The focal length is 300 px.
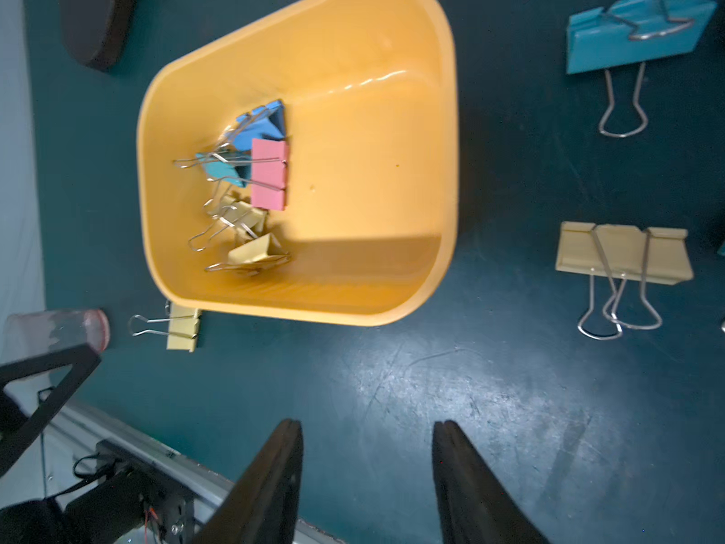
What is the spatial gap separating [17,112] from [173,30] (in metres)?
0.365

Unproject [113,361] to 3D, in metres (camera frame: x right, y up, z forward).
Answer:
(-0.333, -0.111, 0.406)

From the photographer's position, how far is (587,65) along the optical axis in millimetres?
160

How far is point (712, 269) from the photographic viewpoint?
15.0 centimetres

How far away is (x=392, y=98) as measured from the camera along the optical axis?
0.697 feet

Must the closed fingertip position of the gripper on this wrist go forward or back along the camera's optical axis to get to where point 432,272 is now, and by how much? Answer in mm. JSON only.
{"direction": "forward", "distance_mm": 52}

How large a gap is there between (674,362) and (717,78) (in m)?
0.130

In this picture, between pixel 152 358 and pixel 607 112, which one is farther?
pixel 152 358

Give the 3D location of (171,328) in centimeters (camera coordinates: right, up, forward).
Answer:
(-21.5, -5.9, 34.0)

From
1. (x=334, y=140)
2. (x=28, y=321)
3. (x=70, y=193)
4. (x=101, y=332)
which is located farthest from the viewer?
(x=70, y=193)

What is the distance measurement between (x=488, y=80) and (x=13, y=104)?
0.685m

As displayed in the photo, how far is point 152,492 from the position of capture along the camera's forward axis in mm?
356

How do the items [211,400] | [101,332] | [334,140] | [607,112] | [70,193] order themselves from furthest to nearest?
[70,193] > [101,332] > [211,400] > [334,140] > [607,112]

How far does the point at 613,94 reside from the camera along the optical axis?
16.2cm

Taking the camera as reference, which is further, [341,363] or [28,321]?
[28,321]

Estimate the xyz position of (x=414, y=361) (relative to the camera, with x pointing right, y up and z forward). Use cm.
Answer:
(3.7, -6.0, 22.1)

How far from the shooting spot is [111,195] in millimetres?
387

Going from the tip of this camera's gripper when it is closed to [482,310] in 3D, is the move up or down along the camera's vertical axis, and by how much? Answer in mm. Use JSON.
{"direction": "up", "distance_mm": 26}

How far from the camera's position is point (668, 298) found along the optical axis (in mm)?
158

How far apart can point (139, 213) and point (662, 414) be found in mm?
488

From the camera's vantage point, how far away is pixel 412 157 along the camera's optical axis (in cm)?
20.8

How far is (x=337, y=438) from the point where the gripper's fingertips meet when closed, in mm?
178

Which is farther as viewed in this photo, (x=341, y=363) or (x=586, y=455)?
(x=341, y=363)

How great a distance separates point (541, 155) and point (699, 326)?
112 mm

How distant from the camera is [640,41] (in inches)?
5.80

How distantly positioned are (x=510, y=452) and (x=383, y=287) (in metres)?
0.126

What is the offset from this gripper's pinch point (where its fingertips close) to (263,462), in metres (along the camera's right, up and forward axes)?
(-0.024, 0.006, -0.021)
